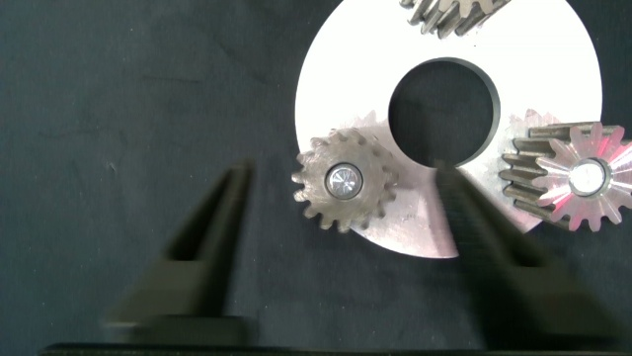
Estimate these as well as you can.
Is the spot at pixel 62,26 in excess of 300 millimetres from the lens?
nope

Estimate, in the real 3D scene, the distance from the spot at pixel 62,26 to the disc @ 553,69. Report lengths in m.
About 0.240 metres apart.

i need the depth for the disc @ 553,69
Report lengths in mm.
Its depth is about 144 millimetres.

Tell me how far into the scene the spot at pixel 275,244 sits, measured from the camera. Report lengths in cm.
Estimated at 17.1 centimetres.

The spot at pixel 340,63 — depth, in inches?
5.9 inches from the camera.

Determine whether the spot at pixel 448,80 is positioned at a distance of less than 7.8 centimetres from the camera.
nope

